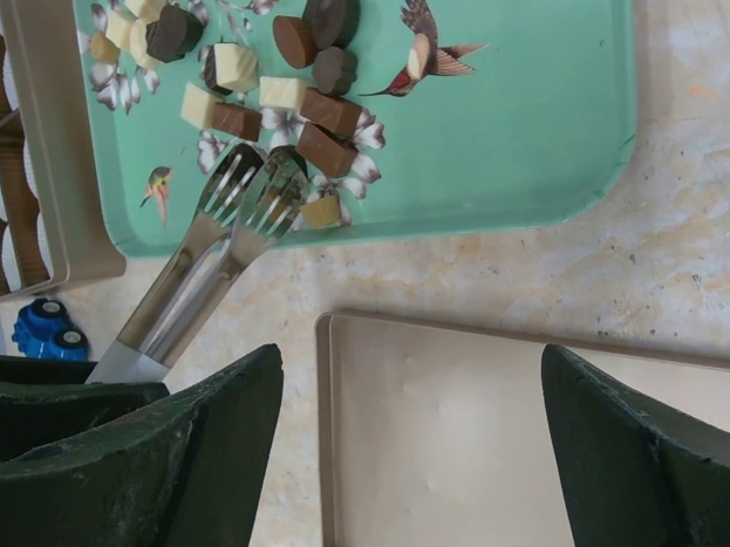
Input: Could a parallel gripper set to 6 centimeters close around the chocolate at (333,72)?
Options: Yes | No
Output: Yes
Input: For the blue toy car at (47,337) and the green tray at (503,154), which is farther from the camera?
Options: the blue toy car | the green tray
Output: the blue toy car
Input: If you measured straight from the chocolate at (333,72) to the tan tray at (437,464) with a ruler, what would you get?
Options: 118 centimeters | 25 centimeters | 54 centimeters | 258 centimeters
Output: 25 centimeters
